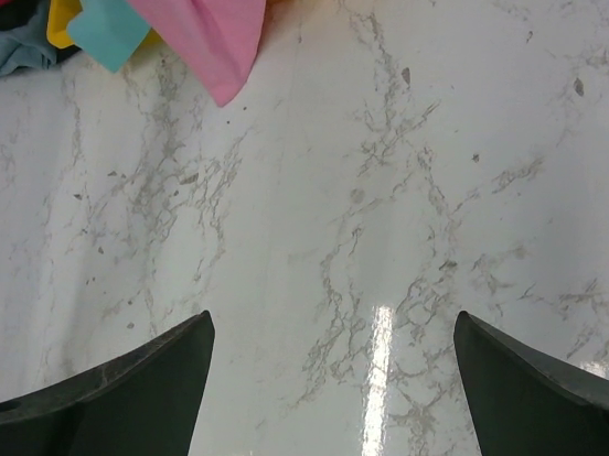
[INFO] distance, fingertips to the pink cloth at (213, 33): 0.371 metres
